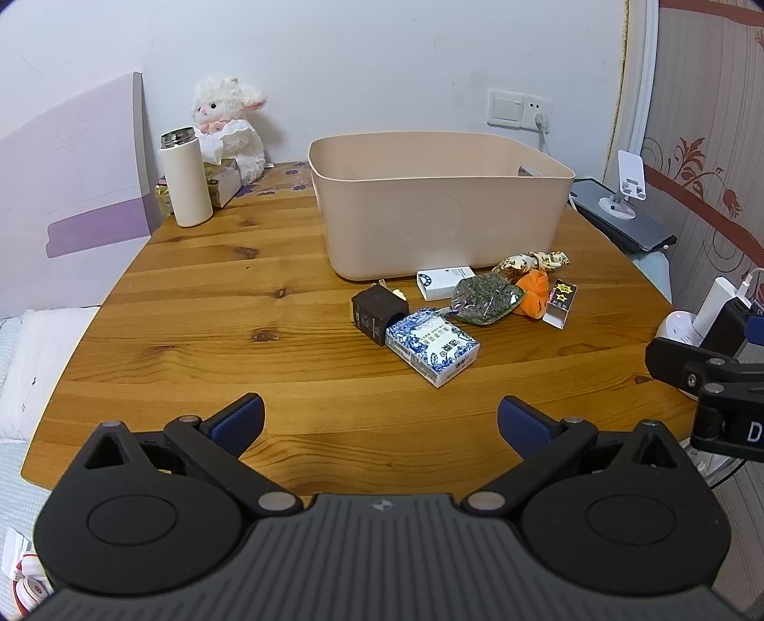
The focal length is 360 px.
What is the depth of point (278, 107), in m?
0.643
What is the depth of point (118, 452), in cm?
7.3
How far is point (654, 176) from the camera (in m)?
0.687
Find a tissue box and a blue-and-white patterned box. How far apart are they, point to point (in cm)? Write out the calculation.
Tissue box: at (224, 177), depth ≈ 53.3 cm
Blue-and-white patterned box: at (430, 343), depth ≈ 27.5 cm
Gap across the image ≈ 39.8 cm
Depth gap = 53.3 - 27.5 = 25.8 cm
Total distance = √(gap across the image² + depth gap²) = √(39.8² + 25.8²) = 47.4 cm
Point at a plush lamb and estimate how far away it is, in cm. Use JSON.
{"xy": [224, 102], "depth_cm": 53.1}
